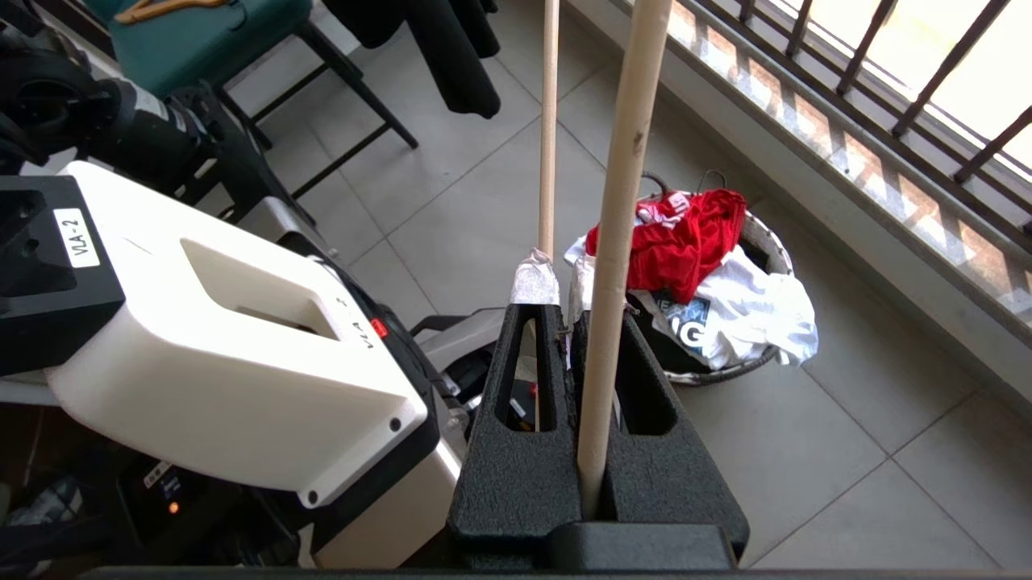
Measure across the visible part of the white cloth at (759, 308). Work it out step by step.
Actual size ≈ 22.0 cm
Opposite edges: (679, 344), (804, 289)
Size in the image = √((804 - 679)² + (344 - 289)²) = 137 px
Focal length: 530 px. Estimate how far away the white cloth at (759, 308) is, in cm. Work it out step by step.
Depth = focal length × actual size / size in the image = 530 × 22.0 / 137 = 85.1 cm
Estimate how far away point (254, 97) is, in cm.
162.1
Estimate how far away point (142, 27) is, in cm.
112.8
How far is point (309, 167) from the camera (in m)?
1.682
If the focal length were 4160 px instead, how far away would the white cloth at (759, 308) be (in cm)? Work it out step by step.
Depth = focal length × actual size / size in the image = 4160 × 22.0 / 137 = 668.0 cm
